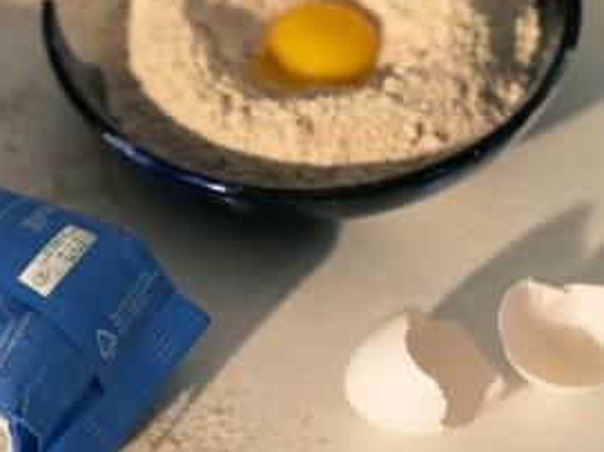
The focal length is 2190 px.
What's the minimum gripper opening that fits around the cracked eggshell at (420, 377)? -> 46 millimetres.
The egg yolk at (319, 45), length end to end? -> 43 millimetres.
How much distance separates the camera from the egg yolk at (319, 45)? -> 730 millimetres.
